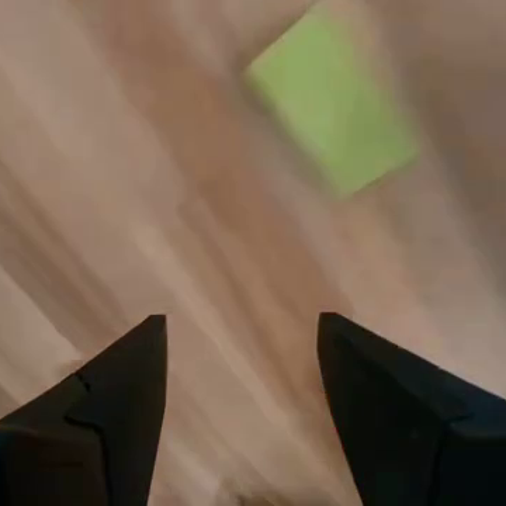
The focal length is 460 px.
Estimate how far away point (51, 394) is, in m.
0.068
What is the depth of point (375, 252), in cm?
20.0
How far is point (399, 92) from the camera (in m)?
0.165
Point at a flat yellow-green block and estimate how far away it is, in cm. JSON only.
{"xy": [333, 97], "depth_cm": 15.9}
